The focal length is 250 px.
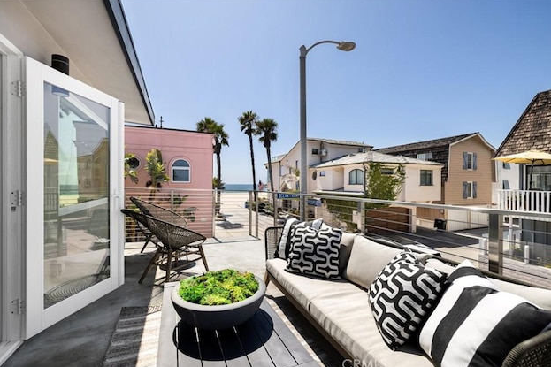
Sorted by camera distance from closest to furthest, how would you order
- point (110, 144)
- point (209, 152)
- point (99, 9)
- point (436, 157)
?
point (99, 9), point (110, 144), point (209, 152), point (436, 157)

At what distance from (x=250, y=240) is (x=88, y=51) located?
401 cm

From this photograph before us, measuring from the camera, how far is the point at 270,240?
9.84 feet

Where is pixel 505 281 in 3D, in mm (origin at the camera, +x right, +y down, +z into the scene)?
(1306, 557, 1423)

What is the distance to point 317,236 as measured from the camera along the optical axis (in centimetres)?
238

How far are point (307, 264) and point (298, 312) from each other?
54cm

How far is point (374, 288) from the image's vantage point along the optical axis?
166 cm

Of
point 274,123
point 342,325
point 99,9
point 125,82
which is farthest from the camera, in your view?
point 274,123

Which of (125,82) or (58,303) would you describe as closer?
(58,303)

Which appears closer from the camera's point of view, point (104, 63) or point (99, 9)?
point (99, 9)

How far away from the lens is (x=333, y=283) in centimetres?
213

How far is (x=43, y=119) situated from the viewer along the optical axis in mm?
2154

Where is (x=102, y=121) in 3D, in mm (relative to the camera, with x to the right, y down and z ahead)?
(-1989, -711, 2881)

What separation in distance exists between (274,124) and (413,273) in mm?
20313

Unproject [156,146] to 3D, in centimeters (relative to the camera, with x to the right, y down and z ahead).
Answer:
(-438, -137, 928)

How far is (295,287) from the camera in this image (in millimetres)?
2088

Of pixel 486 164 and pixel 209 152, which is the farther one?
pixel 486 164

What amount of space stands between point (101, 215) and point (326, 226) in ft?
8.35

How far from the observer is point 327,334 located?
161cm

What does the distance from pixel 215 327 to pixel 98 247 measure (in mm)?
2313

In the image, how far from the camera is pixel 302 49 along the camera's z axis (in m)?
4.15

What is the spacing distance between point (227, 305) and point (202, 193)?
8386 millimetres

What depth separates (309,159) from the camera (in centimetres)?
1999
